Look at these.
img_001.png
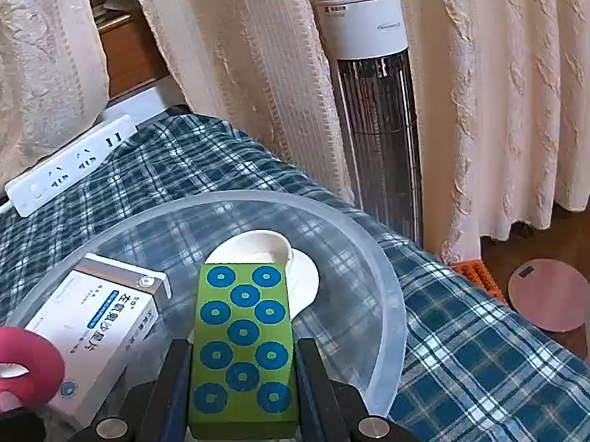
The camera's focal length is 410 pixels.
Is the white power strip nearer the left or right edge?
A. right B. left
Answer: B
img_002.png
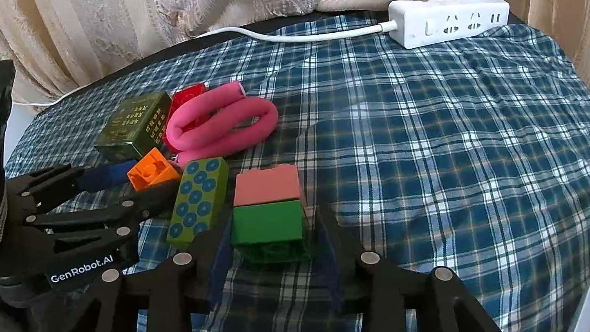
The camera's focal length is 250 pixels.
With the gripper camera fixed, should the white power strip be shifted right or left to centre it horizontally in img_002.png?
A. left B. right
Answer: A
